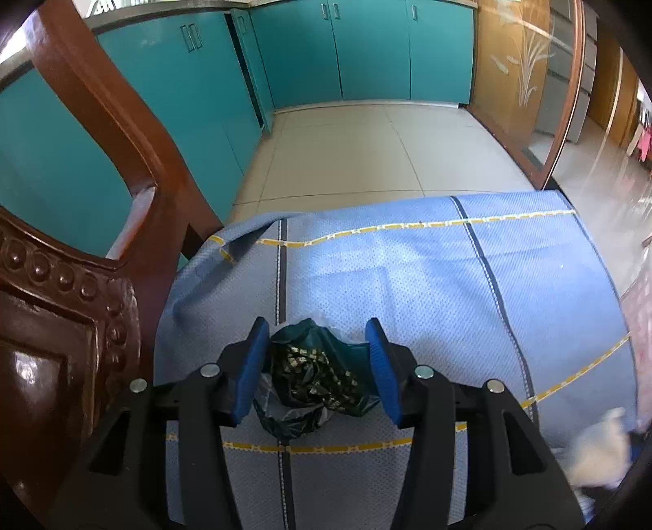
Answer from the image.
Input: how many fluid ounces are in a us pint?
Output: there are 16 us fluid ounces in a us pint.
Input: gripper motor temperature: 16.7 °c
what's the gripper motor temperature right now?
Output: the gripper motor is at 16.7 °c.
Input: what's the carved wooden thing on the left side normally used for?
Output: it looks like a chair, so it's normally used for sitting on.
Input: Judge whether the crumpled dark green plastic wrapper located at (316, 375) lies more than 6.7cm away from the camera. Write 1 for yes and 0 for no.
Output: 1
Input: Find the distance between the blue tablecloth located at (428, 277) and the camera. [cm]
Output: 17.0cm
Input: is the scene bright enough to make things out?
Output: yes, it's well lit
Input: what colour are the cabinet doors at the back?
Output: teal
